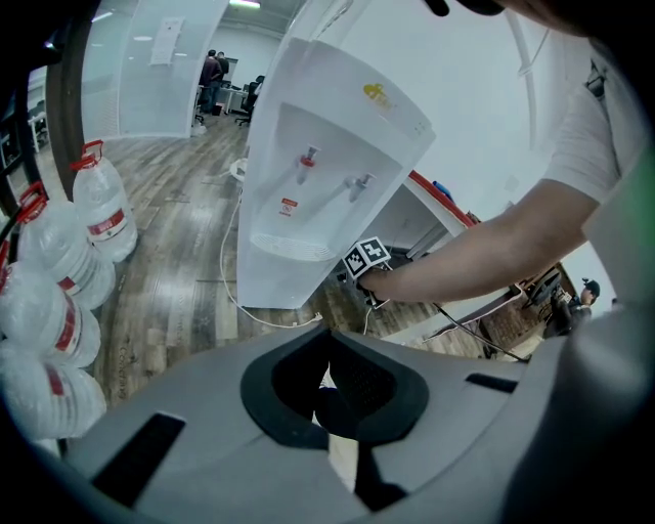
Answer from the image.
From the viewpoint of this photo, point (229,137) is 179.8 centimeters away.
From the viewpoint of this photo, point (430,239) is 149.4 centimeters away.
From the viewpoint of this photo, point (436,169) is 81.0 centimeters away.
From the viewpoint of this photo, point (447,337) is 122.2 centimeters away.
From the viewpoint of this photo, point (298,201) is 31.6 centimeters away.
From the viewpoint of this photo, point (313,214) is 35.3 centimeters away.
